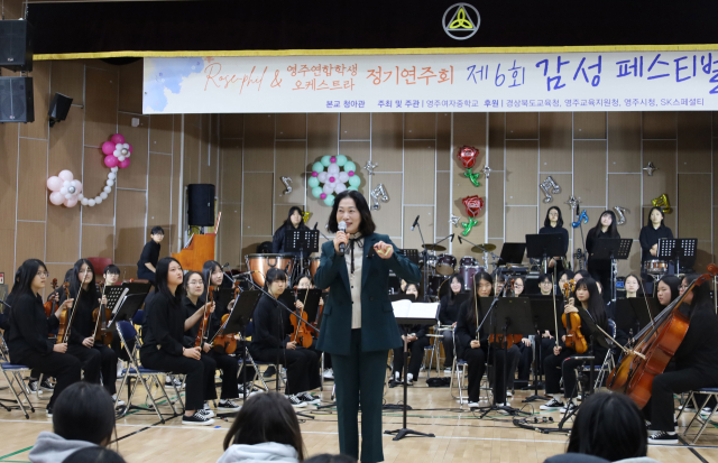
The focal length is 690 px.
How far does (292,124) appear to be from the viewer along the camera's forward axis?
13305 millimetres

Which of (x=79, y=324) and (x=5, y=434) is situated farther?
(x=79, y=324)

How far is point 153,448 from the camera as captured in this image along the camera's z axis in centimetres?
462

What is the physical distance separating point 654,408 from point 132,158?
9.08 meters

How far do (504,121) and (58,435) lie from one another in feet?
38.6

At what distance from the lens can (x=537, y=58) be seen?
8.32m

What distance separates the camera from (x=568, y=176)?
12602 mm

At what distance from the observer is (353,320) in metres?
3.36

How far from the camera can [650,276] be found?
10227 millimetres

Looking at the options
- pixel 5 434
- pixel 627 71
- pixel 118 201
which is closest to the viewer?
pixel 5 434

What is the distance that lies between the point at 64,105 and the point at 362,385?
8.61 metres

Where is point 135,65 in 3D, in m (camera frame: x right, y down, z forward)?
(-3.69, -2.74, 11.39)

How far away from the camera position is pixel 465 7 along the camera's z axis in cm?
835

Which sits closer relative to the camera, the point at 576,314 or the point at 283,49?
the point at 576,314

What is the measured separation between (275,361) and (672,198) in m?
8.99

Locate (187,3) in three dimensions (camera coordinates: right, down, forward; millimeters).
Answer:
(-2175, -2895, 8773)

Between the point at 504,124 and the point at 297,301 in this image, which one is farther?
the point at 504,124

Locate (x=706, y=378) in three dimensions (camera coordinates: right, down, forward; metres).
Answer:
(2.46, 1.04, 4.89)

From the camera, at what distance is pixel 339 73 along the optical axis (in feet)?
28.5

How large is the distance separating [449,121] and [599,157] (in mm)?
2810

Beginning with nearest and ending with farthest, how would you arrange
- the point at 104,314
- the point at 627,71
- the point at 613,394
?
1. the point at 613,394
2. the point at 104,314
3. the point at 627,71

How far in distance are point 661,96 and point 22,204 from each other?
28.4 feet

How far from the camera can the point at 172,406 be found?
5.86m
